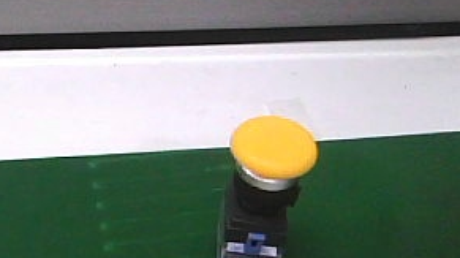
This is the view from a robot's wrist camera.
**Question:** For my lab report, what is the width of the yellow button at (x=271, y=146)? In cm, please.
**Answer:** Approximately 3.7 cm

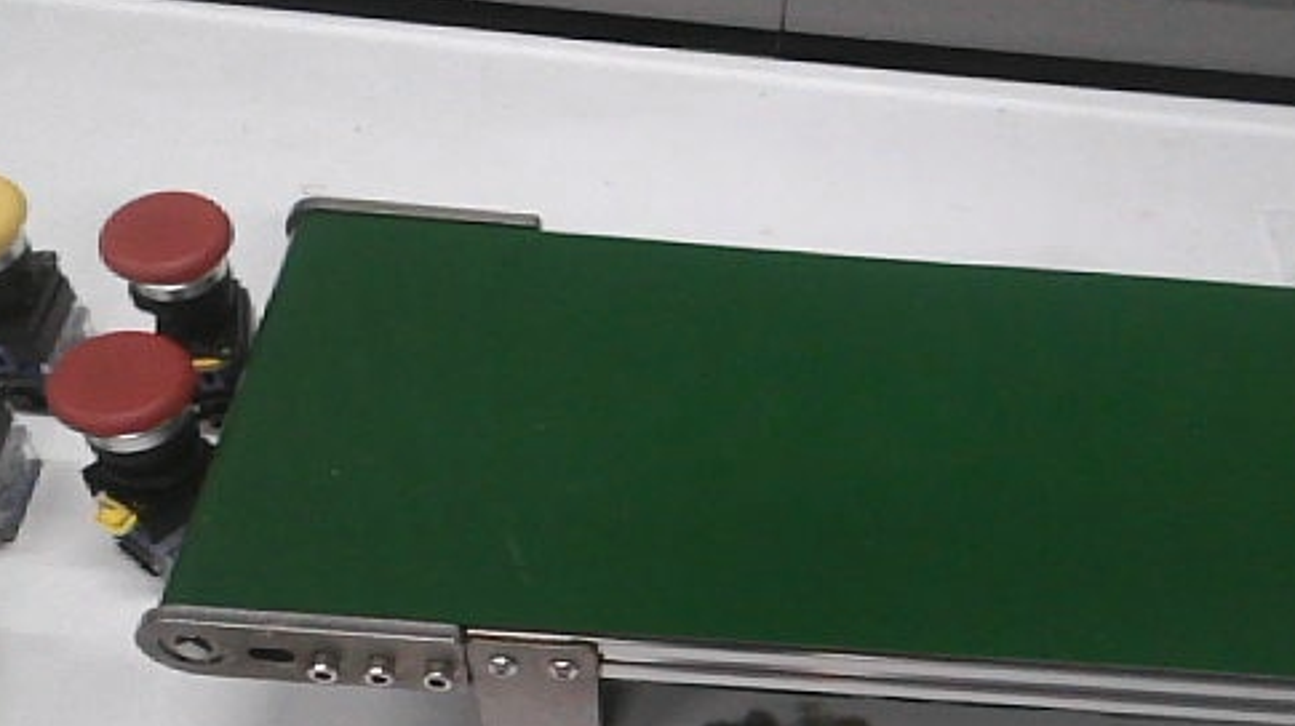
**Question:** For my lab report, what is the width of the red button at (x=166, y=238)? In cm, please.
**Answer:** Approximately 3.8 cm

